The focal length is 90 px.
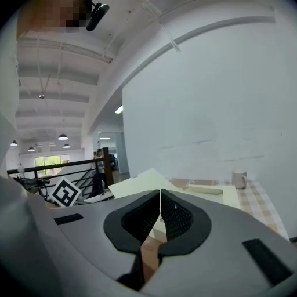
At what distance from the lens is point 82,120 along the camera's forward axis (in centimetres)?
474.5

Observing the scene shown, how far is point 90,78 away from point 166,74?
126.42 inches

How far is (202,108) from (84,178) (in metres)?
3.666

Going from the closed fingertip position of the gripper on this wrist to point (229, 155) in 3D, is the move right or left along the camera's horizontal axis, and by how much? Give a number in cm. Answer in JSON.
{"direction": "right", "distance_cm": 50.3}

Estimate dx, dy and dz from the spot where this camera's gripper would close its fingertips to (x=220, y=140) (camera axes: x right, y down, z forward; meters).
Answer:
(0.460, -0.105, 0.349)

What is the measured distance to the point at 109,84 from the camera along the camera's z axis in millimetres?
1637

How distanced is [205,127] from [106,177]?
7.821 feet

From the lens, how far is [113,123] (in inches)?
178.81

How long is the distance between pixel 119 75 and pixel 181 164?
1793 mm

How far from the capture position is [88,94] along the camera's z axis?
320.3cm

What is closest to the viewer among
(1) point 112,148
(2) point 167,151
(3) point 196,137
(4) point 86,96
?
(3) point 196,137

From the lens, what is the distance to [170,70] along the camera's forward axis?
26.24 inches

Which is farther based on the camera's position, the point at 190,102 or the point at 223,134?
the point at 190,102

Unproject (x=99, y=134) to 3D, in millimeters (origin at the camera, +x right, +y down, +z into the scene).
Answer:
(-2586, -731, 4339)

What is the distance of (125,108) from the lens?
1.245m

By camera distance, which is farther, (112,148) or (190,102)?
(112,148)

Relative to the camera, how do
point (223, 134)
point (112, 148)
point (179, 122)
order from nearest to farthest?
point (223, 134) < point (179, 122) < point (112, 148)

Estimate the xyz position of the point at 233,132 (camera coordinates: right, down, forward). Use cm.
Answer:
(52.4, -10.3, 39.3)

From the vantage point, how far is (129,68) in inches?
42.19

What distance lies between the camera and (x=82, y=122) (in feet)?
16.563

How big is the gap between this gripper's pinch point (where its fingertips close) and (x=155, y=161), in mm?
785

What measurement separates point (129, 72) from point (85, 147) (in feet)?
17.054

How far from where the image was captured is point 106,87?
5.763 feet

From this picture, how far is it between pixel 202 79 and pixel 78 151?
6.865m

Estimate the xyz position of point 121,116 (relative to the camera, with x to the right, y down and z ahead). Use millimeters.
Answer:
(-1558, -1817, 4770)

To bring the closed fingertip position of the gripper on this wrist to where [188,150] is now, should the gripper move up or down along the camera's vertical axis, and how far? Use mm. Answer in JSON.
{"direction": "up", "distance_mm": 34}

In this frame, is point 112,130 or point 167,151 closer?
point 167,151
